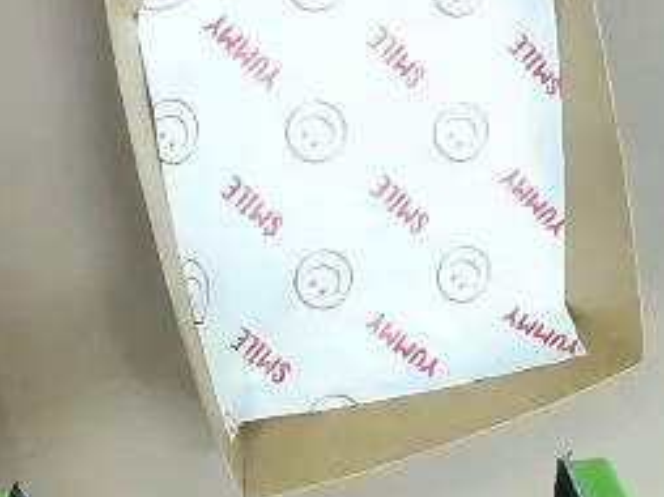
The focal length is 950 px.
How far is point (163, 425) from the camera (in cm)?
27.2
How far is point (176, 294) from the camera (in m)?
0.240
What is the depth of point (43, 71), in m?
0.251
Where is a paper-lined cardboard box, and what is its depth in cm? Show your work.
Position in the image: (377, 228)
Edges: (155, 242), (616, 127)
Size in pixels = √((616 − 155)² + (242 − 127)²) = 475 px
Real size ≈ 13.4 cm
Distance from the camera = focal length × real size ÷ size in pixels = 950 × 13.4 ÷ 475 = 26.8 cm
